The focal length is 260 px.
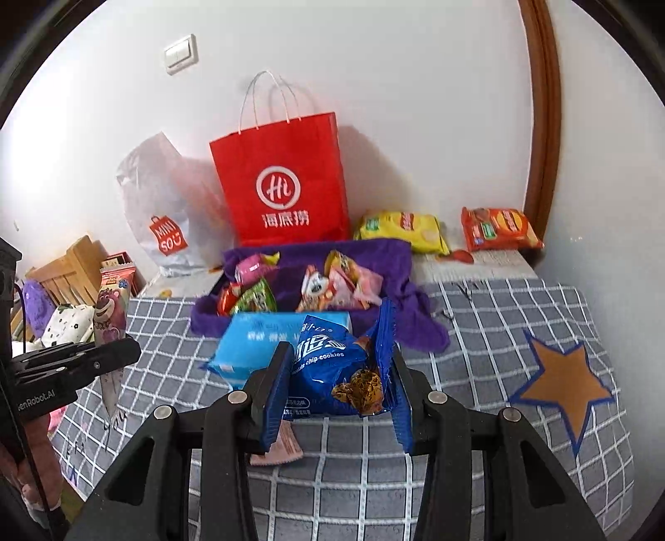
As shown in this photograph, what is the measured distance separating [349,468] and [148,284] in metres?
0.622

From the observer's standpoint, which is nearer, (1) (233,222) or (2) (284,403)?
(2) (284,403)

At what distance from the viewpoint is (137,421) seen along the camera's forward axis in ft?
0.771

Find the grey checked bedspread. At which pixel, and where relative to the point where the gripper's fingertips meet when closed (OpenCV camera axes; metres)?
[478,333], offset (0.194, 0.033, 0.183)

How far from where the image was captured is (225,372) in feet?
0.870

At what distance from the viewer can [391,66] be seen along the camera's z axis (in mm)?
364

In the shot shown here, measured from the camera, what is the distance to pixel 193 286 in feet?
1.610

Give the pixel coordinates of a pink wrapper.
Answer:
(277, 447)

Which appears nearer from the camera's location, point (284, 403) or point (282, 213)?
point (284, 403)

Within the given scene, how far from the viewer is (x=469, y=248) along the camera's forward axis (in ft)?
1.593

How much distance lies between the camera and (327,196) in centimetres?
44.0

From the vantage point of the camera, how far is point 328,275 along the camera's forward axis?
0.388m

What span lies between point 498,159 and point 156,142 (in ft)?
2.409

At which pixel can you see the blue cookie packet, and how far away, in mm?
(337,366), 98 mm

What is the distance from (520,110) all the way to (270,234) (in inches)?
25.17

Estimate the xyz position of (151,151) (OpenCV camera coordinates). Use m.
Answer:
(-0.353, -0.249, 0.343)

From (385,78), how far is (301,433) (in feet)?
1.969

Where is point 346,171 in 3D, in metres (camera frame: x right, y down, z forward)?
(0.018, -0.241, 0.518)

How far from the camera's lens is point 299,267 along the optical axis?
1.599 ft
